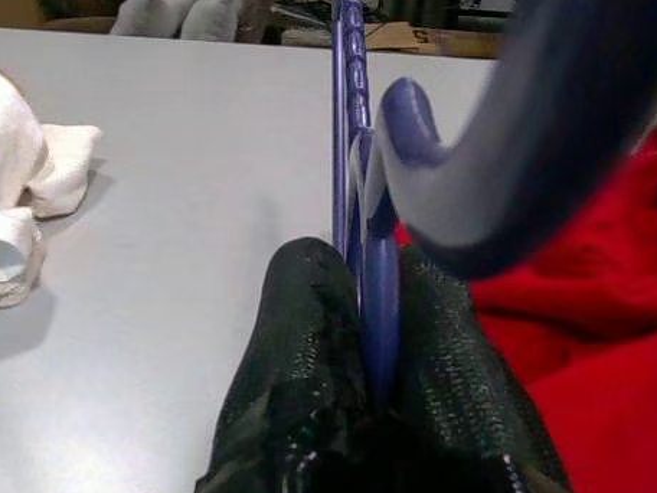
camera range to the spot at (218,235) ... 35.3 cm
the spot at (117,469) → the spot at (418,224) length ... 19.4 cm
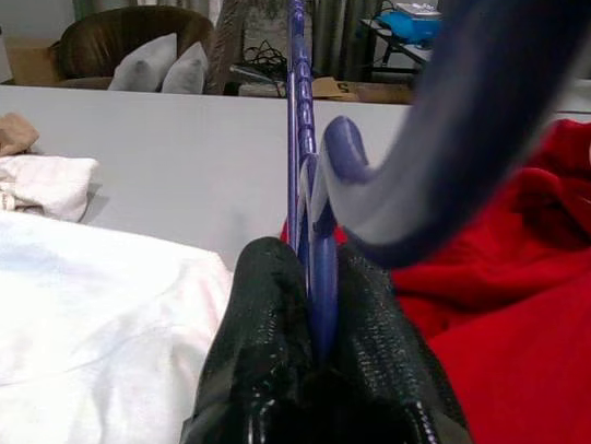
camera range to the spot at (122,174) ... 45.0 cm
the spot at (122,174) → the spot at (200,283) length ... 25.3 cm
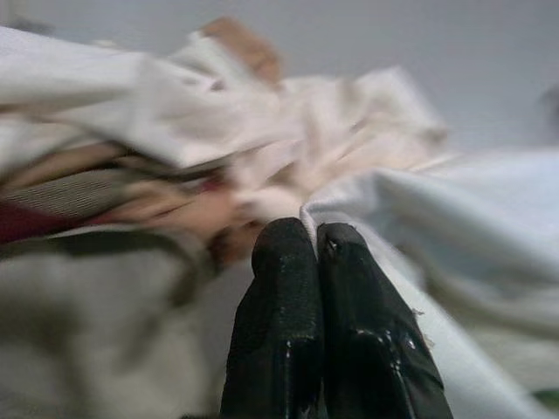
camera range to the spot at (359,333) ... 6.0 cm
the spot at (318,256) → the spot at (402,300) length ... 2.2 cm
